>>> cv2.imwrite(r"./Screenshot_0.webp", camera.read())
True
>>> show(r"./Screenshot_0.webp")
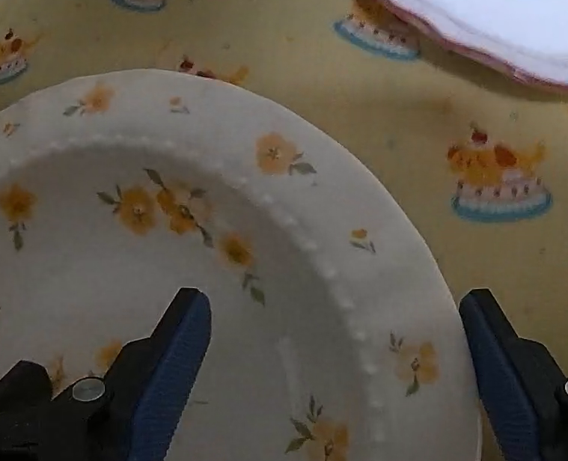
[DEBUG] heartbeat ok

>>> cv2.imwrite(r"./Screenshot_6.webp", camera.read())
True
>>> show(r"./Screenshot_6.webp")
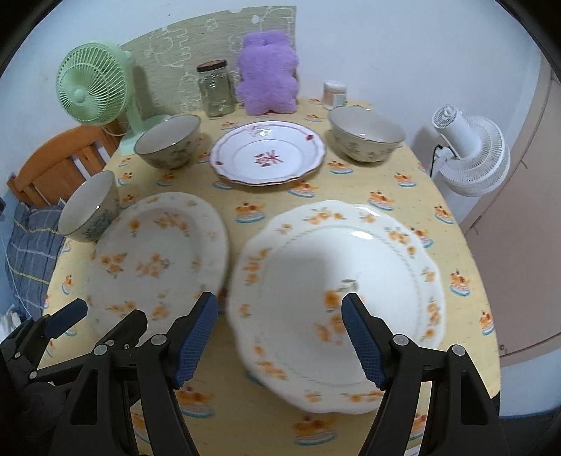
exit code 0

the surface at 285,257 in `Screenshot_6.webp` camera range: 22.3 centimetres
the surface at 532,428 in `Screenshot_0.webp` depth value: 6.8 centimetres
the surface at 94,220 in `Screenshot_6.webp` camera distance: 20.8 centimetres
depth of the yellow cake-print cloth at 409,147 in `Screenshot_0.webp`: 15.3 centimetres
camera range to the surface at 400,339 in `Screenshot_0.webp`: 10.3 centimetres
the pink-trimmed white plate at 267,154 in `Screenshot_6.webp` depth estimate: 33.8 centimetres
